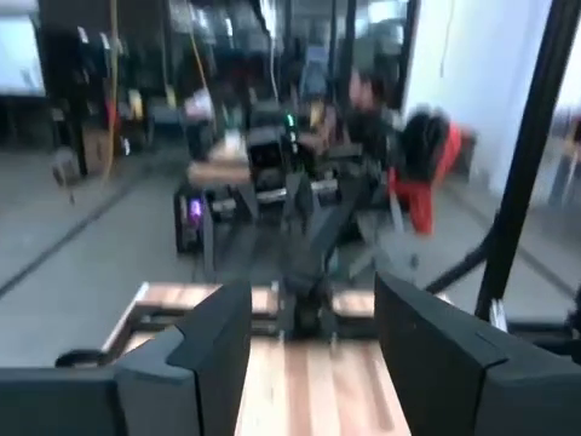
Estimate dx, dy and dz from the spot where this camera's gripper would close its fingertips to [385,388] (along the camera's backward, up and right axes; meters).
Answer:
(-0.598, -0.286, 0.165)

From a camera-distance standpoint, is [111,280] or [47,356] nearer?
[47,356]

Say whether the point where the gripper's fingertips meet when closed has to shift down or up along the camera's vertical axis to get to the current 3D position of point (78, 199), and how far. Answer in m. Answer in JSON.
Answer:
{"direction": "up", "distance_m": 0.213}

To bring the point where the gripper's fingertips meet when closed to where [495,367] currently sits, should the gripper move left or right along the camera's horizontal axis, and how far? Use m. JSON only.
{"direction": "right", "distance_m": 0.025}

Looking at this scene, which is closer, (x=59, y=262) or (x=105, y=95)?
(x=59, y=262)

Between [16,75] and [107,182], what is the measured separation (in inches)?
58.18

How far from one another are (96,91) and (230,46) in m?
1.57

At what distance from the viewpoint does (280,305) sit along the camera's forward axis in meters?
0.90

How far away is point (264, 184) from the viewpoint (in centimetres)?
53.4

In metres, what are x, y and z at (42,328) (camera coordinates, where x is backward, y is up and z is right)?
(-2.060, -0.604, -1.350)

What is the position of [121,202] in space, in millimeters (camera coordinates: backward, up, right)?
(-3870, 151, -1700)

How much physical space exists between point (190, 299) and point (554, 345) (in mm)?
802

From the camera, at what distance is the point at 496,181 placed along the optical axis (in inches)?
174.23

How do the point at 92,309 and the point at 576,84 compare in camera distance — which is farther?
the point at 576,84

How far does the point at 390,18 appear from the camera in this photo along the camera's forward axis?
12.304 ft

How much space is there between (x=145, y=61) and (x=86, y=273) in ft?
8.70

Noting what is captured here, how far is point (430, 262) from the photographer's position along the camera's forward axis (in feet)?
9.68

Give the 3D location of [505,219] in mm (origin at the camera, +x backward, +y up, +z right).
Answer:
(-724, -4, 389)

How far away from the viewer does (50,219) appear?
341.4 cm

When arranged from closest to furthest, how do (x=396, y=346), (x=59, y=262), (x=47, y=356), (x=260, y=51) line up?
(x=396, y=346) → (x=47, y=356) → (x=59, y=262) → (x=260, y=51)

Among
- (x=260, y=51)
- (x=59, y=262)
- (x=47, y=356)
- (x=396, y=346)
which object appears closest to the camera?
(x=396, y=346)

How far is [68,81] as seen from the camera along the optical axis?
418.2 centimetres

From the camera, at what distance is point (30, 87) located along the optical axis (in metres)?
4.23

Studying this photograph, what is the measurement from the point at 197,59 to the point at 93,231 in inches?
85.69

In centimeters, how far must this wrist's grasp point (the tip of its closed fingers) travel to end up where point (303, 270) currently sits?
66.9

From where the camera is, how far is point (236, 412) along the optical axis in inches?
3.28

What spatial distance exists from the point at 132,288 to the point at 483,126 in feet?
12.63
